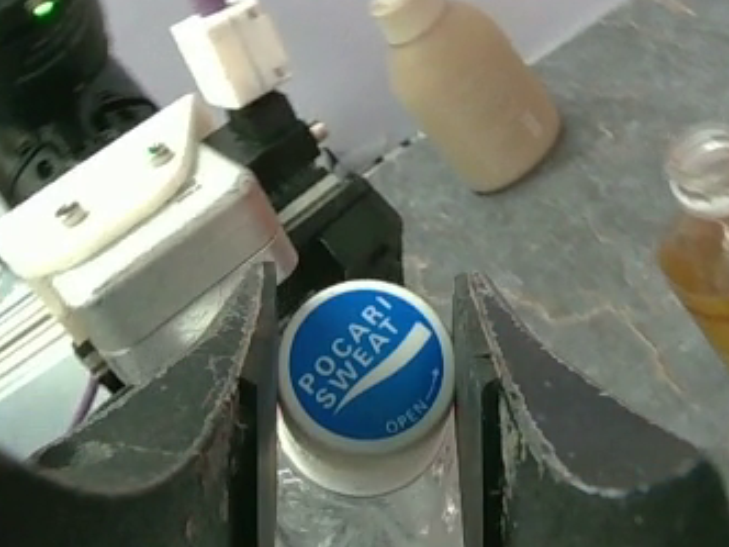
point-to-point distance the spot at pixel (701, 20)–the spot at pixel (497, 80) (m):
0.168
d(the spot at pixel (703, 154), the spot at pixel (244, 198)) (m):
0.187
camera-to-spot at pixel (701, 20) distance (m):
0.605
